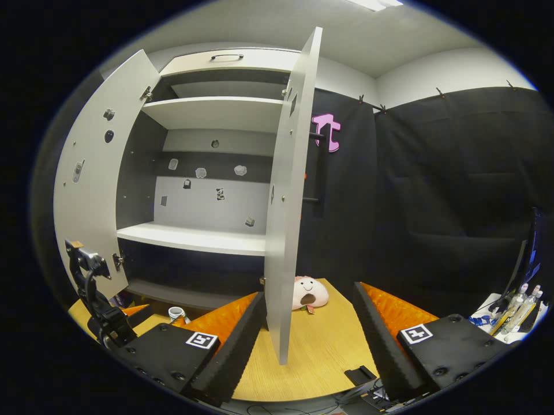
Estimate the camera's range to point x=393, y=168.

91.0cm.

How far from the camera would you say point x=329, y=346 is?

38.6cm.

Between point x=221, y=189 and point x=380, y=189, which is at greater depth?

Point x=380, y=189.

